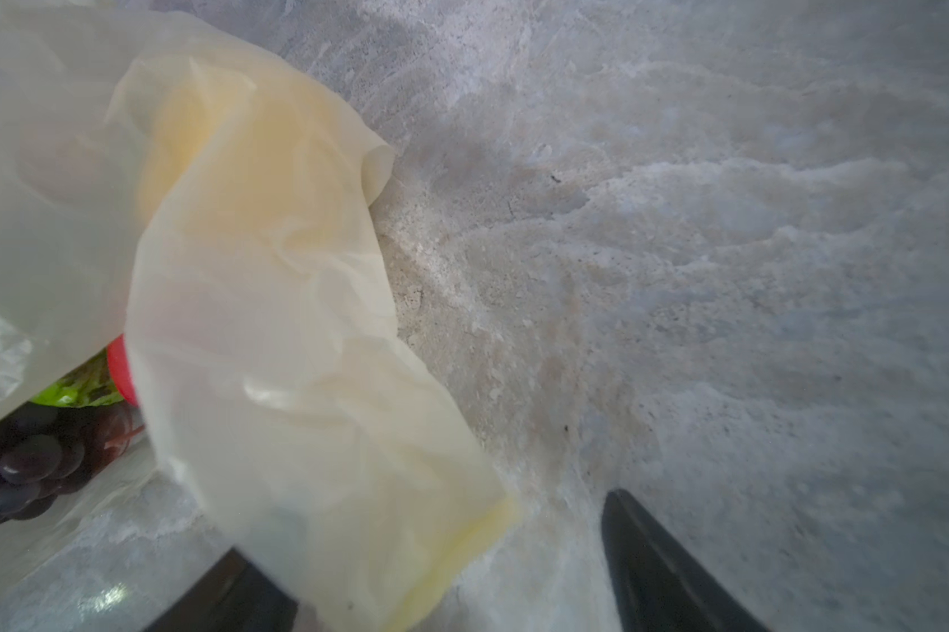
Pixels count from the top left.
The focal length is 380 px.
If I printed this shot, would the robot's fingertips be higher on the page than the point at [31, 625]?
Yes.

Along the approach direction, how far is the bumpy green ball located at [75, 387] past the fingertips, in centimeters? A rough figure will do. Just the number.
7

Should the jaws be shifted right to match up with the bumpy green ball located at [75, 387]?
No.

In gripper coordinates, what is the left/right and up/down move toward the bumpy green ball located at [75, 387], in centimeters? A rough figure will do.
left 18, down 2

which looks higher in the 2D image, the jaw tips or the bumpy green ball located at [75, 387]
The bumpy green ball located at [75, 387].

